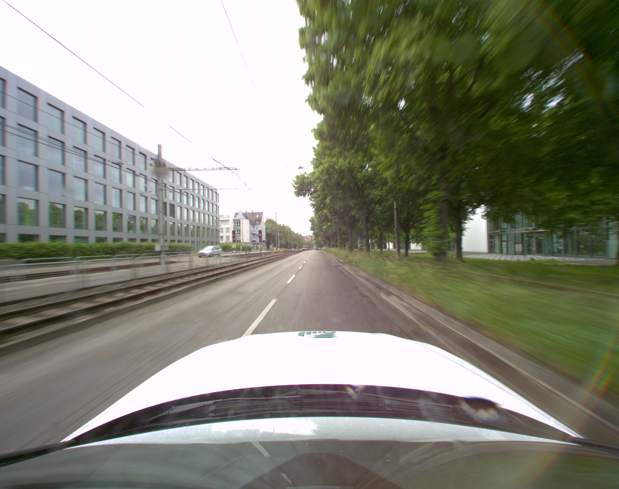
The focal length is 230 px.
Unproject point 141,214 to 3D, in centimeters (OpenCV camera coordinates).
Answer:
(-2803, -467, 3765)

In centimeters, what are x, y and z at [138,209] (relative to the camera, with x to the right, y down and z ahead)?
(-2798, -534, 3705)

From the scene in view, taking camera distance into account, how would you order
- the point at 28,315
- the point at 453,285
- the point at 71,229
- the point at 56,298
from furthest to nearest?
the point at 71,229, the point at 56,298, the point at 28,315, the point at 453,285

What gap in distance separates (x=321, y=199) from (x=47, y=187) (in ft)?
96.5

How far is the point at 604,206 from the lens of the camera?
14.7m

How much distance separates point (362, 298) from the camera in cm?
698

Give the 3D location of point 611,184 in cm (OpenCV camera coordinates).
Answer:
(1258, -243, 979)

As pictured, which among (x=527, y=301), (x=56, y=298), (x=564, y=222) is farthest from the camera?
(x=564, y=222)

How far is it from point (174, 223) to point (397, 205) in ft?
141

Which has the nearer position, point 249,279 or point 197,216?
point 249,279

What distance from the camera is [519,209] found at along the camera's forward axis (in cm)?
1581

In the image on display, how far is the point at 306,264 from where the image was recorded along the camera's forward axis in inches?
782

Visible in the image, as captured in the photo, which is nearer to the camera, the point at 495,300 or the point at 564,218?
the point at 495,300

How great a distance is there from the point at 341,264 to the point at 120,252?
2503 centimetres

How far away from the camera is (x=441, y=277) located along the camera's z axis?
611cm

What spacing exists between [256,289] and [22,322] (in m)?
5.45

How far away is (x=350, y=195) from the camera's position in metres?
19.3

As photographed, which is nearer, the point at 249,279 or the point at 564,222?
the point at 249,279

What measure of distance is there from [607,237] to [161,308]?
2806 centimetres

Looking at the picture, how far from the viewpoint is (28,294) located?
7.00 metres

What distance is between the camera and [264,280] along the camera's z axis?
34.1 feet

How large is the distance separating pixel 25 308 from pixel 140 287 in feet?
9.89

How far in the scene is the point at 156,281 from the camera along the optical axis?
390 inches
